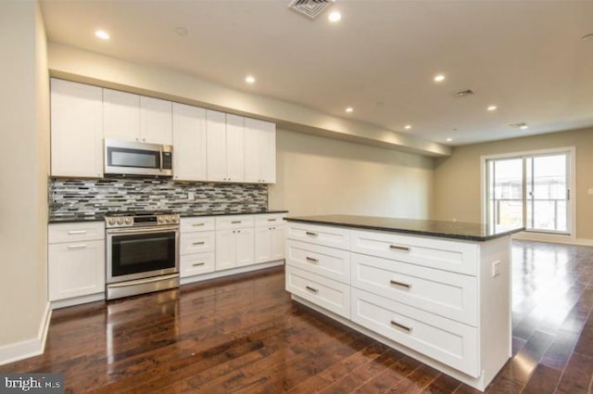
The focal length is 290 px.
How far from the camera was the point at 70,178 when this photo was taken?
3264 millimetres

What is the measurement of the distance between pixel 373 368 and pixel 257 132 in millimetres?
3545

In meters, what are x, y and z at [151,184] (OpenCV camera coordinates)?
(-1.93, -0.17, 3.84)

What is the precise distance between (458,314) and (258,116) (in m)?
3.60

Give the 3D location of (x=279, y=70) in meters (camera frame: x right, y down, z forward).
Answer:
(-0.21, -1.51, 3.45)

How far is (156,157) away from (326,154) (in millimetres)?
3407

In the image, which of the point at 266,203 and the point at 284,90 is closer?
the point at 284,90

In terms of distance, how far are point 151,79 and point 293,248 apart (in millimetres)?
2541

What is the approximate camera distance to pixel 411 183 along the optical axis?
26.7 feet

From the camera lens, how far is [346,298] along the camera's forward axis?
8.00 ft

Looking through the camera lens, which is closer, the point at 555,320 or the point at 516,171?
the point at 555,320

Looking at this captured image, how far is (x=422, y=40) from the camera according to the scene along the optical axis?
2777mm

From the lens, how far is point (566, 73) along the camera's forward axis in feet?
11.5

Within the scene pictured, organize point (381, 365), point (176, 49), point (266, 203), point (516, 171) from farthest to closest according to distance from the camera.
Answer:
point (516, 171), point (266, 203), point (176, 49), point (381, 365)

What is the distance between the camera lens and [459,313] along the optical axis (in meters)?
1.71

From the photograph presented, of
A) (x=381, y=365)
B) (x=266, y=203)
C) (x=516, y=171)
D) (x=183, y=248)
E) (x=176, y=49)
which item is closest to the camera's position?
(x=381, y=365)

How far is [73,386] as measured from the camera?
1.71m

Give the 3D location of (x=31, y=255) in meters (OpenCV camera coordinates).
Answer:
(-1.89, 0.42, 2.05)

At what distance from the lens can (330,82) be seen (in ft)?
12.4

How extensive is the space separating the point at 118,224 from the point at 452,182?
27.9ft

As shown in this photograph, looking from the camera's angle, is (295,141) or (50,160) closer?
(50,160)

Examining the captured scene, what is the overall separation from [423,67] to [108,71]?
351cm

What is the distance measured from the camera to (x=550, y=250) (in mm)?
5723
